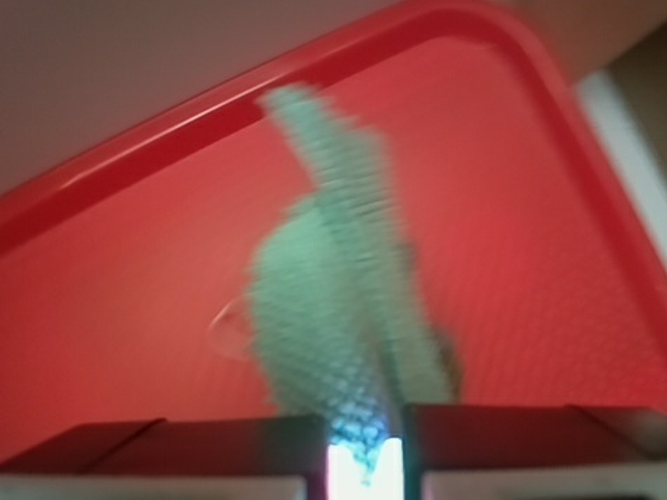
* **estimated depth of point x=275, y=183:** 23.4 cm
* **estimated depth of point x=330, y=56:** 23.1 cm
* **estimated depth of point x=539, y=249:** 24.5 cm
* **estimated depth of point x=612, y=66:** 25.9 cm
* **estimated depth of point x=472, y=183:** 24.4 cm
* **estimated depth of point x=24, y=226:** 21.5 cm
